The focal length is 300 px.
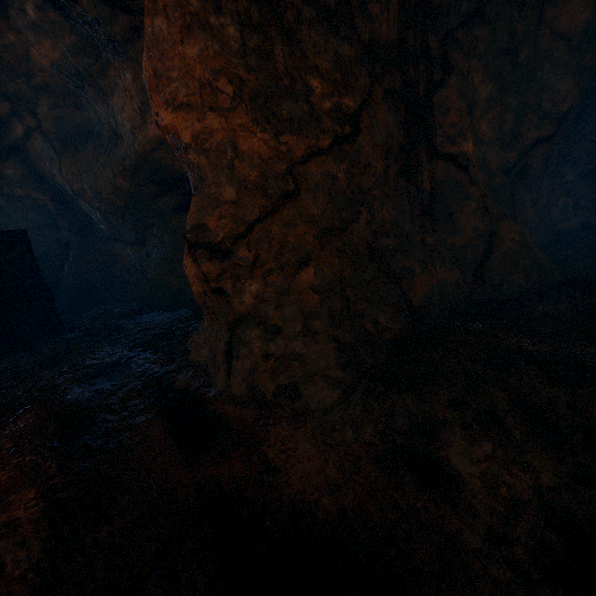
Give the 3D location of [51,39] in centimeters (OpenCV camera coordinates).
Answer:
(-377, -395, 456)

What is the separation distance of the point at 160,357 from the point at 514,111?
6.53m

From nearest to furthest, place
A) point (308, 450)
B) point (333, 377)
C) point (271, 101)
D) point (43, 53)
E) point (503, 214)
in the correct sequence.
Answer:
point (308, 450) < point (333, 377) < point (271, 101) < point (503, 214) < point (43, 53)

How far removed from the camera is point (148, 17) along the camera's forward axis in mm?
2291

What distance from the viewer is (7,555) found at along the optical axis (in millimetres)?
1392

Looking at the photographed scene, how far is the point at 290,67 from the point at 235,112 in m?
0.58

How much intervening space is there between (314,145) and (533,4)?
4009 millimetres

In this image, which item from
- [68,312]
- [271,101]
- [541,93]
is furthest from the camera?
[68,312]

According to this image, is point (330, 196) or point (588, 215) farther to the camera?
point (588, 215)

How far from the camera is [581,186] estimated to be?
696 centimetres

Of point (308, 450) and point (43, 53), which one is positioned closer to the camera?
point (308, 450)

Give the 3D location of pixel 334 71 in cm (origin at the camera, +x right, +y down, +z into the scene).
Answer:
(32, -197, 259)

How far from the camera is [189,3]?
2.13 m

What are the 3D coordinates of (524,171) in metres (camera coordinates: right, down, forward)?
(4.49, -2.50, 5.91)

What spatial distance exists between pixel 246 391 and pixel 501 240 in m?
3.62

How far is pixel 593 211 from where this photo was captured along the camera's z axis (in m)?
6.98

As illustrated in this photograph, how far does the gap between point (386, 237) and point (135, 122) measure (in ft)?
14.3

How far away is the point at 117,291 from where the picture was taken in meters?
6.47

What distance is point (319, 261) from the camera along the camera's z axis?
243 cm

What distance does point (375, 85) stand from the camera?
281 centimetres

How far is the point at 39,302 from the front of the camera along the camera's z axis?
462 centimetres

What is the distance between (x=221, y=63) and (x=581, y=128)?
848 cm

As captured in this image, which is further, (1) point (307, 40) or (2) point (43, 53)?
(2) point (43, 53)
